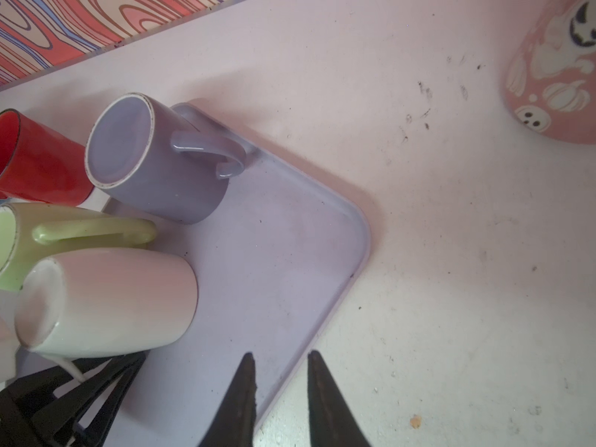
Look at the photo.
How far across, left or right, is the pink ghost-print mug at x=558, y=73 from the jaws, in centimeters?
Best guess: 15 cm right.

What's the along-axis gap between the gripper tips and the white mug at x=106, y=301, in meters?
It's 0.07 m.

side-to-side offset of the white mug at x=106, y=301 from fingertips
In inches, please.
4 in left, roughly.

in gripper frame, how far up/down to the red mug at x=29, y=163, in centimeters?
It's 2 cm up.

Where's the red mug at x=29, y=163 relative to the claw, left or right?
Going by the photo, left.

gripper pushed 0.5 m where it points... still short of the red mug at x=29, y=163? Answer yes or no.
No.

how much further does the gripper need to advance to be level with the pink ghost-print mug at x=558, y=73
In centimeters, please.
9 cm from the fingertips.

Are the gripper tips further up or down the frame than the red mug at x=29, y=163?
In the frame, the gripper tips appear further down.

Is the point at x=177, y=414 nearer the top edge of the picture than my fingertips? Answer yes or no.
No.

